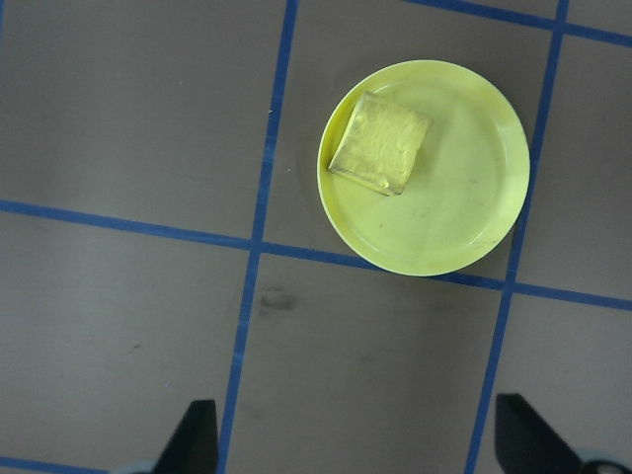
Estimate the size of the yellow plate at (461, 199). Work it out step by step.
Real size ≈ 18.4 cm
Edges: (423, 60), (423, 275)
Size in the image = 275 - 60 = 215 px
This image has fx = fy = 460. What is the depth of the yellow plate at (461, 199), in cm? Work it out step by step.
Depth = focal length * real size / size in the image = 460 * 18.4 / 215 = 39.4 cm
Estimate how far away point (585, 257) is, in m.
0.43
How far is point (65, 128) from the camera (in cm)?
38.9
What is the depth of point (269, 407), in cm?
42.6
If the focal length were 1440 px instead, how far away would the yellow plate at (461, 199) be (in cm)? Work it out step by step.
Depth = focal length * real size / size in the image = 1440 * 18.4 / 215 = 123.2 cm
